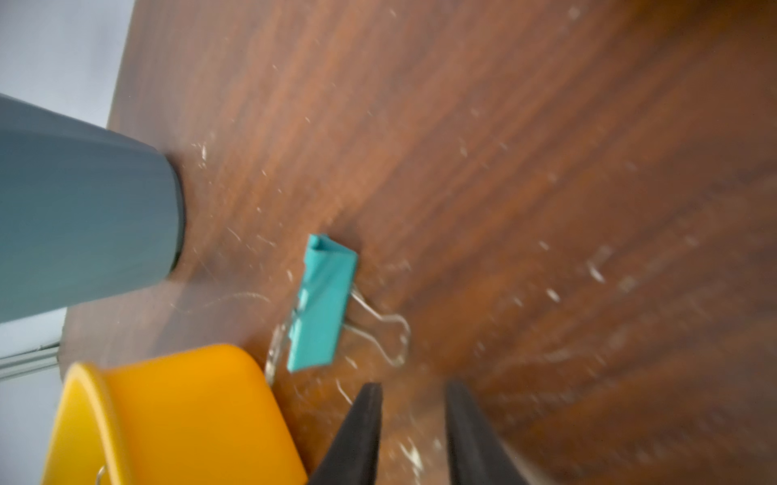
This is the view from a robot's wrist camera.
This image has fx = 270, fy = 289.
Prompt: Is the robot's tool lined up with the teal binder clip at (311, 327), allowing 2cm of error? Format: JSON
Response: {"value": false}

Prompt: Tell me how far into the scene the teal binder clip at (311, 327) sits, measured from the camera. Report lengths in centimeters. Format: JSON
Response: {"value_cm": 11.9}

